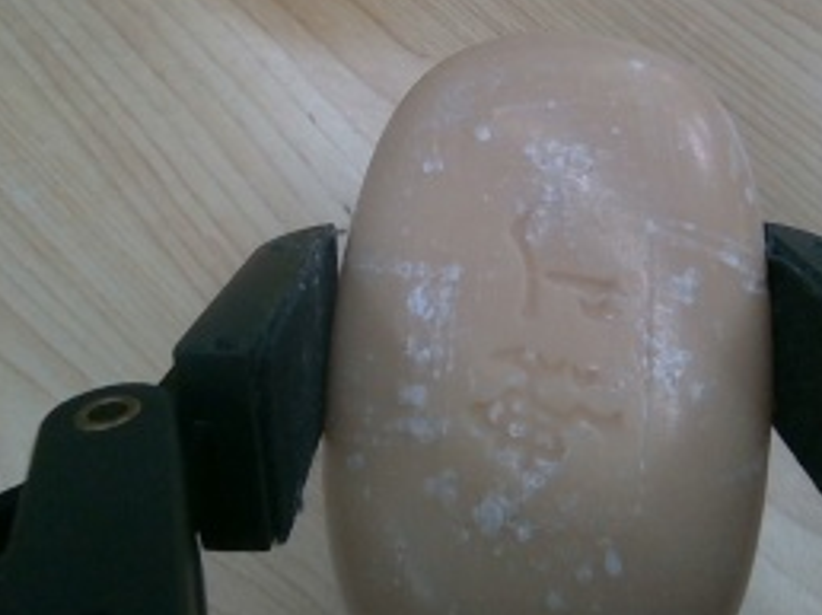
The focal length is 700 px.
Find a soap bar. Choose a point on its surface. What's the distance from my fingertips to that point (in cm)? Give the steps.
Where the fingertips would meet: pixel (541, 278), depth ≈ 11.2 cm
Soap bar: pixel (546, 450), depth ≈ 7.1 cm
Forward = object depth − fingertip depth = 7.1 − 11.2 = -4.1 cm
Right of the fingertips ≈ -0.3 cm
Down from the fingertips ≈ 1.5 cm
Distance = √(forward² + right² + down²) = √((-4.1)² + (-0.3)² + 1.5²) = 4.4 cm
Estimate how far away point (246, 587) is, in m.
0.142
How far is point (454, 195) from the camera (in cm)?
8.1
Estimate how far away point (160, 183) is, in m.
0.172
